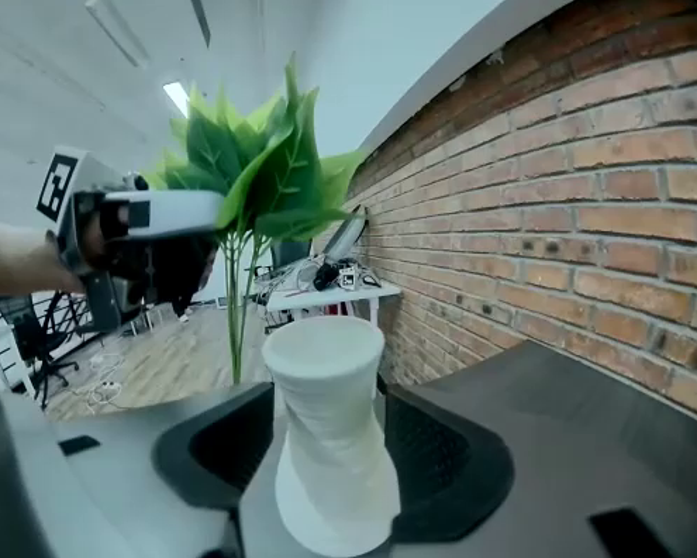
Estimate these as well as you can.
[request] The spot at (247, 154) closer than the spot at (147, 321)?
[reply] yes
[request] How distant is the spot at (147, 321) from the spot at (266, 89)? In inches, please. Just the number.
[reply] 157.2
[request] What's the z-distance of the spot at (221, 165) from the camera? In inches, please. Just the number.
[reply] 4.7
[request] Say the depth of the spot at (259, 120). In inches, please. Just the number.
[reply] 4.6
